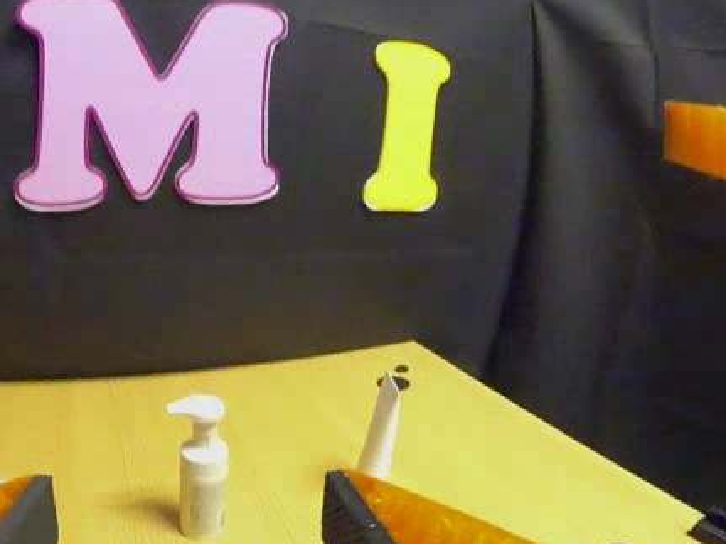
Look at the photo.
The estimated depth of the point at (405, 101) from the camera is eight hundred forty-two millimetres.
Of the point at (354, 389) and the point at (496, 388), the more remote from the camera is the point at (496, 388).
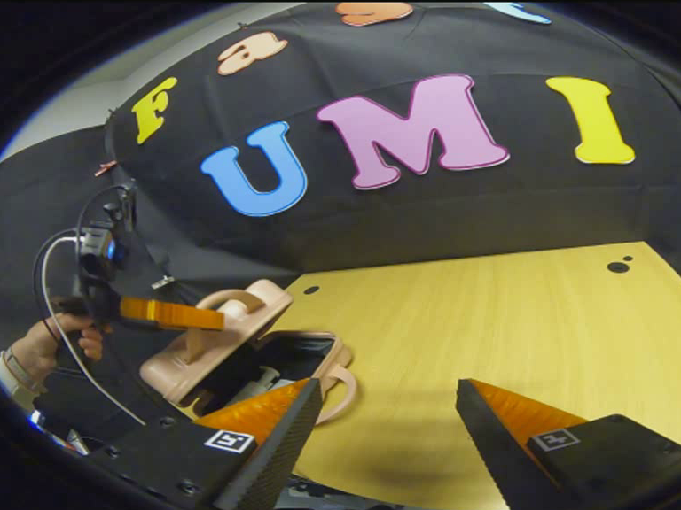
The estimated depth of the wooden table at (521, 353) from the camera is three hundred twenty-nine millimetres.
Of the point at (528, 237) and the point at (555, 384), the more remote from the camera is the point at (528, 237).
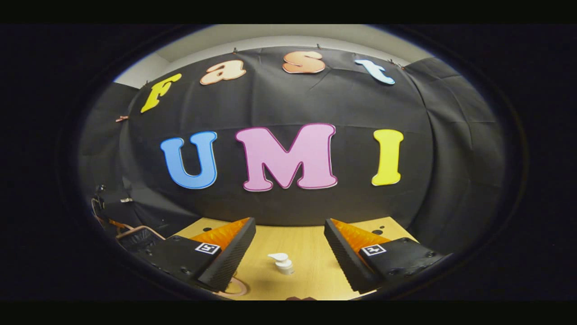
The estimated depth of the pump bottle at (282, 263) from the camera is three hundred two millimetres.
